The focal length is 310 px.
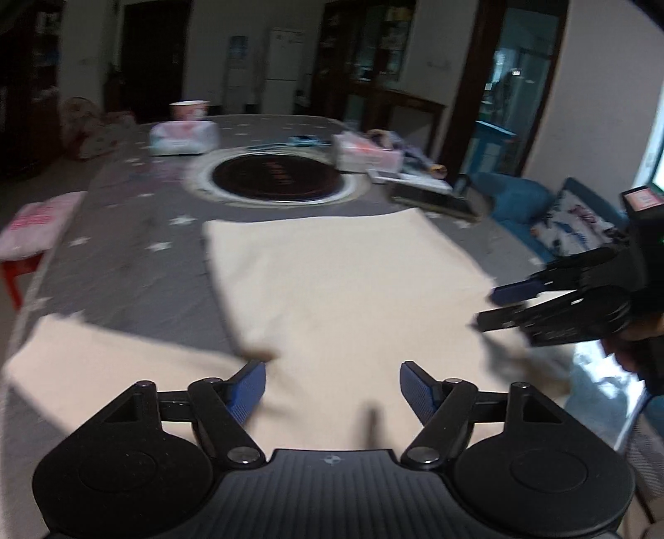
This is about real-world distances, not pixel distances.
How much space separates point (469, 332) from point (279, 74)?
4.562m

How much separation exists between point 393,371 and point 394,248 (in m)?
0.167

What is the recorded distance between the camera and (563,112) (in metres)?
1.301

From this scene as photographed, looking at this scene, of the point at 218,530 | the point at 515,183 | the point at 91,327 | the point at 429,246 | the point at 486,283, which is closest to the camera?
the point at 218,530

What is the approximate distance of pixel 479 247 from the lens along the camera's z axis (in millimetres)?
397

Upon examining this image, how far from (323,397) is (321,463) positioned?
0.134 meters

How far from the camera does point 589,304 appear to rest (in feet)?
0.525

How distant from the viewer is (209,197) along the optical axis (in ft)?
1.257

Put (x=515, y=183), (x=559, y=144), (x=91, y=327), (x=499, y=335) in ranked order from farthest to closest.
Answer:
1. (x=559, y=144)
2. (x=515, y=183)
3. (x=499, y=335)
4. (x=91, y=327)

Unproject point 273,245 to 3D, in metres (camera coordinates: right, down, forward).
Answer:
(-0.060, -0.046, 0.304)

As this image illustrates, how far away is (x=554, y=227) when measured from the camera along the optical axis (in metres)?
1.283

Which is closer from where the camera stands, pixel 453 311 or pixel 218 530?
pixel 218 530

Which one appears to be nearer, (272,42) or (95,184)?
(95,184)

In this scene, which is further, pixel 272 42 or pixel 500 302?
pixel 272 42

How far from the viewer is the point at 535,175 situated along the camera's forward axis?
1.654m

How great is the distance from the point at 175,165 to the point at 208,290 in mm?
355

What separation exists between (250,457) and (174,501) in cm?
2.0

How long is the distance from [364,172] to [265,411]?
1.541 feet

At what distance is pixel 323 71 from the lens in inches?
148.70

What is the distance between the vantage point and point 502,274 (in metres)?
0.355

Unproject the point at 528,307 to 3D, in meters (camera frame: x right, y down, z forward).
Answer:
(0.153, 0.013, 0.208)

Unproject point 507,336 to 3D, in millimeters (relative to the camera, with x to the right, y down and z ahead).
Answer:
(165, 43, 258)

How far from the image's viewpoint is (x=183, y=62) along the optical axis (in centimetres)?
304.5
